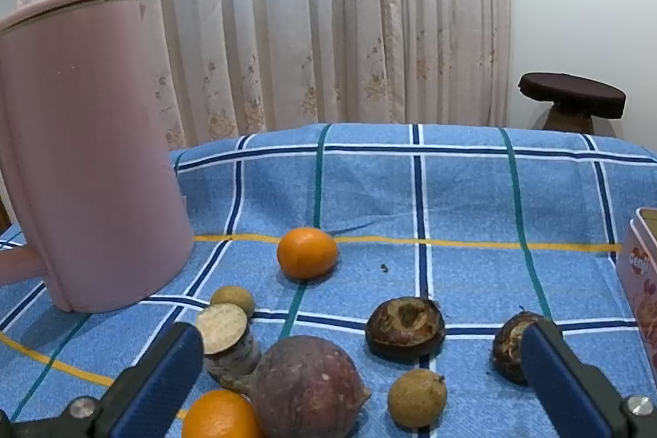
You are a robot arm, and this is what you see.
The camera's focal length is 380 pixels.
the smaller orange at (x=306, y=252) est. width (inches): 1.6
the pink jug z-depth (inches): 6.2
